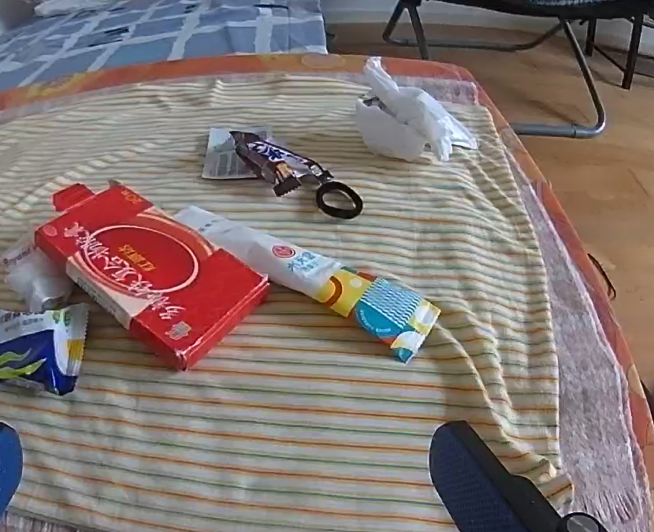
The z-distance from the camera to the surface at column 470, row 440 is 98 millimeters.
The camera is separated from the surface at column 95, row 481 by 210 millimeters.
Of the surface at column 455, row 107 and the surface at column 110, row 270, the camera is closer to the surface at column 110, row 270.
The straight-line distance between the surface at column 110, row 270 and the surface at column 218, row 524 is 157 millimeters.
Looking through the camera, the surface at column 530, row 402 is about 253 millimeters away.
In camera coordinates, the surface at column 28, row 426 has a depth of 228 millimeters.
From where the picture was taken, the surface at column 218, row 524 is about 203 millimeters away.
